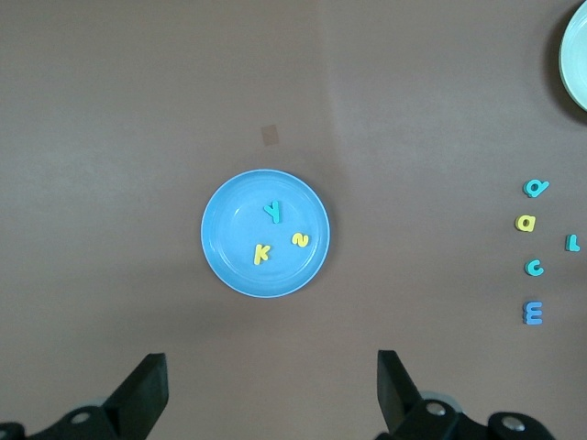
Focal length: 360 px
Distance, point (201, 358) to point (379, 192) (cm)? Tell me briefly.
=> The real-world distance between point (201, 358) and point (379, 192) is approximately 40.0 cm.
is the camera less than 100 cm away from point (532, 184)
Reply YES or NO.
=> YES
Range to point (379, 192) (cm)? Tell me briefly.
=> Point (379, 192) is at a depth of 55.5 cm.
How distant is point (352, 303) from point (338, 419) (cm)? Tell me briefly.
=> distance from point (338, 419) to point (352, 303) is roughly 20.2 cm
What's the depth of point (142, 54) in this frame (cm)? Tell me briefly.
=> In this image, the depth of point (142, 54) is roughly 54.8 cm.
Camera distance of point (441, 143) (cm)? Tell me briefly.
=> Point (441, 143) appears at a camera distance of 54.4 cm.
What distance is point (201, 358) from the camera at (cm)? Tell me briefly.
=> Seen from the camera, point (201, 358) lies at a depth of 59.2 cm.
